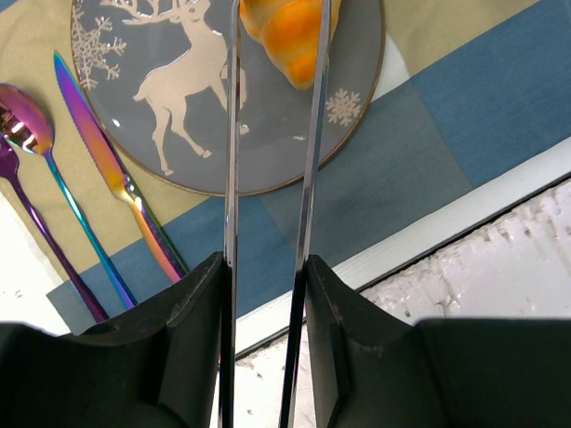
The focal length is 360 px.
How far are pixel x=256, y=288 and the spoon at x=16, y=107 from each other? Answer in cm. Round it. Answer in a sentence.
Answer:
distance from pixel x=256, y=288 to the spoon at x=16, y=107 is roughly 22 centimeters
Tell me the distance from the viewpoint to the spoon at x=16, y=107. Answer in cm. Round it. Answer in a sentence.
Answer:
From the viewpoint of this photo, the spoon at x=16, y=107 is 25 centimeters away.
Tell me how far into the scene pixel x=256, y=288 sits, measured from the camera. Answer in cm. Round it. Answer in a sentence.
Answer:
In camera coordinates, pixel x=256, y=288 has a depth of 29 centimeters.
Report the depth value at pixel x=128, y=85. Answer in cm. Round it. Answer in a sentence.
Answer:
Pixel x=128, y=85 sits 26 centimeters from the camera.
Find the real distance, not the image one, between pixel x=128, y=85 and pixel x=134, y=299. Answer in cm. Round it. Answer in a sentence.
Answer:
A string stretched from pixel x=128, y=85 to pixel x=134, y=299 would measure 17 centimeters.
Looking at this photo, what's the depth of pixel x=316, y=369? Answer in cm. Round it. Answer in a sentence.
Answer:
From the lens, pixel x=316, y=369 is about 10 centimeters away.
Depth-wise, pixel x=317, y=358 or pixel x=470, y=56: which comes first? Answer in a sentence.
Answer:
Of pixel x=317, y=358 and pixel x=470, y=56, the lower depth value goes to pixel x=317, y=358.
